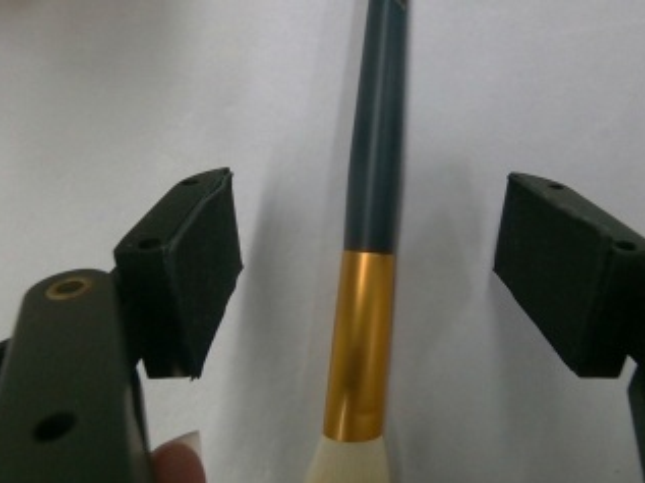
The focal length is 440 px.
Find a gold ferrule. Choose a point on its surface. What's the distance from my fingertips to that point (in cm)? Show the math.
Where the fingertips would meet: at (363, 225), depth ≈ 10.8 cm
Gold ferrule: at (367, 288), depth ≈ 10.7 cm
Forward = object depth − fingertip depth = 10.7 − 10.8 = -0.1 cm
Right of the fingertips ≈ 0.1 cm
Down from the fingertips ≈ 1.5 cm
Distance = √(forward² + right² + down²) = √((-0.1)² + 0.1² + 1.5²) = 1.5 cm
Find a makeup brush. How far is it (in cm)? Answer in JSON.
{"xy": [350, 463], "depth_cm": 10.7}
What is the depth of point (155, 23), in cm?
11.8
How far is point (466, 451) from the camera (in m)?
0.117
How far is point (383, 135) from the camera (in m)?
0.108
